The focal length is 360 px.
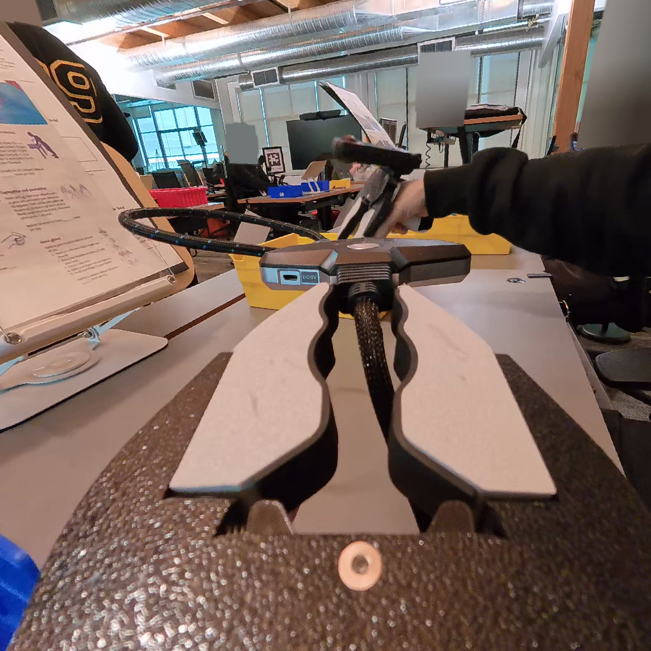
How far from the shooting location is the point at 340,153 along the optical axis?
482 millimetres

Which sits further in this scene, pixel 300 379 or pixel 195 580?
pixel 300 379

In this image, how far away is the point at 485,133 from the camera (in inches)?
112.49

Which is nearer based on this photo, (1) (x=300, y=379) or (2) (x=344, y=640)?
(2) (x=344, y=640)

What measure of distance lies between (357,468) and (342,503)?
0.116ft

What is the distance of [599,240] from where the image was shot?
381mm

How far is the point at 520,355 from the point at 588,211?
0.184 meters

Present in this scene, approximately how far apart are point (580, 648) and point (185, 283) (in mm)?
576

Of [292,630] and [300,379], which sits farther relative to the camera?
[300,379]

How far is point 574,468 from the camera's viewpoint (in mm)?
61

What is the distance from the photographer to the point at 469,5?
4.651 metres

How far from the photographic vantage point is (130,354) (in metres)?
0.546

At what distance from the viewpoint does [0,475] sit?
0.355m

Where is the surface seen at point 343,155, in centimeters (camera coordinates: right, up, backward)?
(2.8, 23.2, -48.4)

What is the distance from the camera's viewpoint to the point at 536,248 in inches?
17.23

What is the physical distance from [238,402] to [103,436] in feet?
1.242

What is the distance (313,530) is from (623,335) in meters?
2.188

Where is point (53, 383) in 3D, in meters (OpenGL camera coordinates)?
(-0.337, -0.073, -0.493)

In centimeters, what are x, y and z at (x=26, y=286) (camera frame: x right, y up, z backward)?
(-29.9, 3.9, -39.9)

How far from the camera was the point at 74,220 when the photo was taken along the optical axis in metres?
0.466

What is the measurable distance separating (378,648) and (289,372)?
0.056 meters
